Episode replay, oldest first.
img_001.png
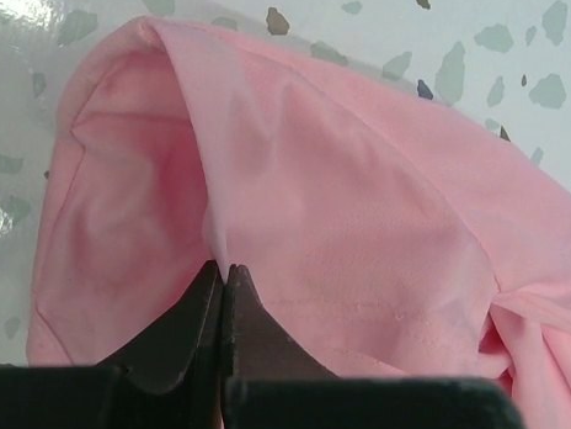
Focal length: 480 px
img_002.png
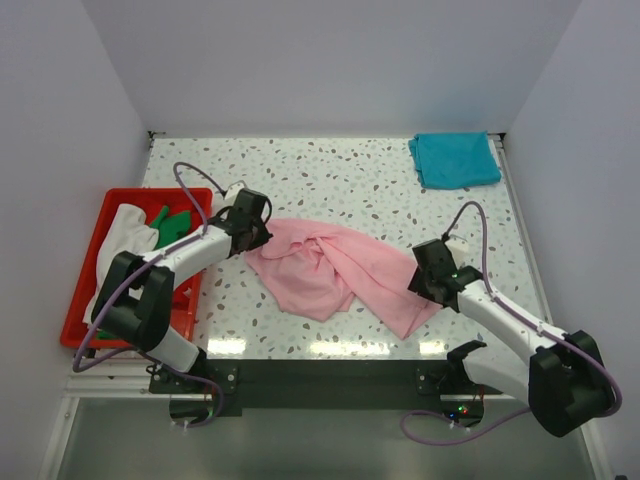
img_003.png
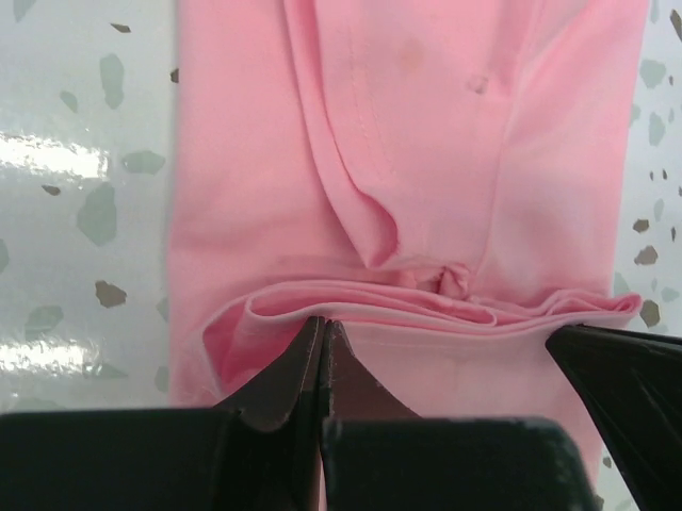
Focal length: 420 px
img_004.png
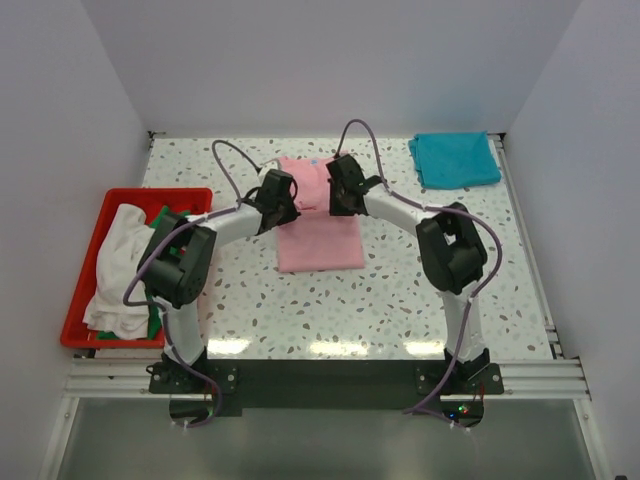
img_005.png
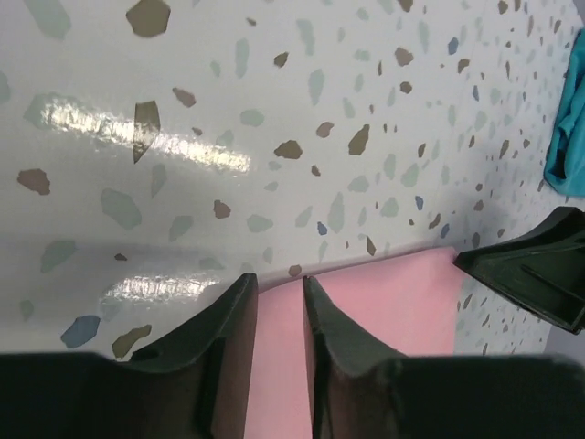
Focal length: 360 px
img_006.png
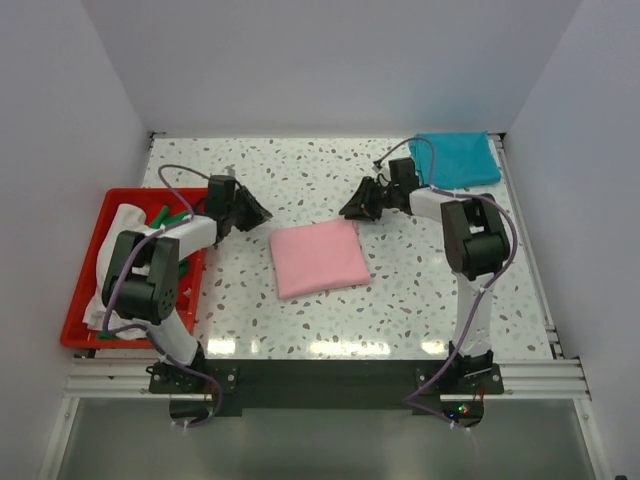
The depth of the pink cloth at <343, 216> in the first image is 18.3 centimetres.
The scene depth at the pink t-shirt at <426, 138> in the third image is 17.9 centimetres.
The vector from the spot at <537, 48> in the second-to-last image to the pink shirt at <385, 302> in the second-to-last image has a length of 33.0 centimetres.
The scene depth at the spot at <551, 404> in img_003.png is 22.2 centimetres.
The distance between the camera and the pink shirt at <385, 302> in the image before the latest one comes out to 27.4 centimetres.
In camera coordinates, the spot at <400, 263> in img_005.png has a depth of 28.3 centimetres.
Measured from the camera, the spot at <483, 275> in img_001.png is 19.4 centimetres away.
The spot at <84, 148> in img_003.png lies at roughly 14.2 centimetres from the camera.
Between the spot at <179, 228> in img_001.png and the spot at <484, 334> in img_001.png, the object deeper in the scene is the spot at <484, 334> in img_001.png.
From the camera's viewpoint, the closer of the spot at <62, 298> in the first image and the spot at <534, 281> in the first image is the spot at <62, 298> in the first image.
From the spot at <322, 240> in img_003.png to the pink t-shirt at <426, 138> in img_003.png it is 6.3 centimetres.
